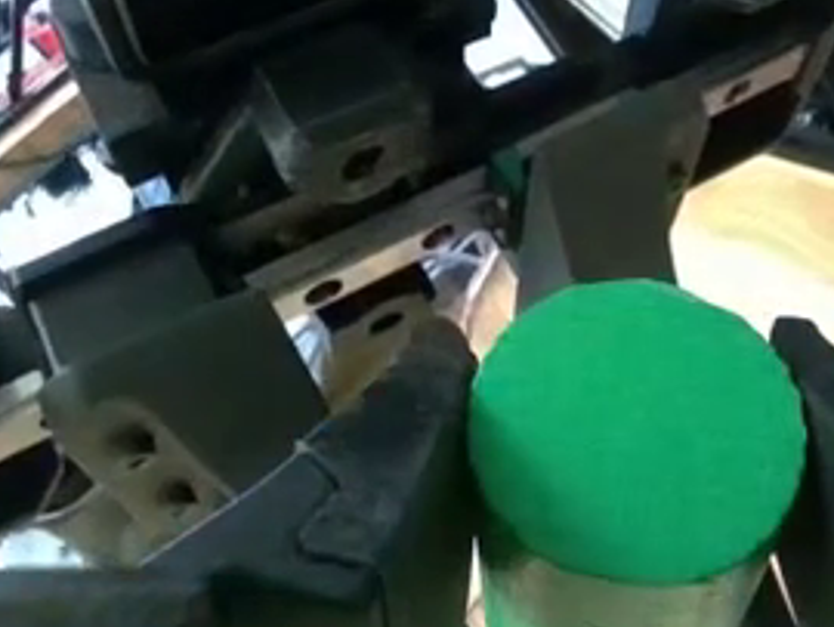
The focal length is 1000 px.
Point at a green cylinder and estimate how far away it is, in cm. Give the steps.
Pixel: (637, 421)
Opposite edges: (492, 514), (783, 514)
Apparent size = 783 − 492 = 291 px
Physical size ≈ 2.4 cm
Distance = focal length × physical size / apparent size = 1000 × 2.4 / 291 = 8.2 cm
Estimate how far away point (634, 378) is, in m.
0.088
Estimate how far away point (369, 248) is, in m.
0.150
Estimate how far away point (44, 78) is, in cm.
169.8
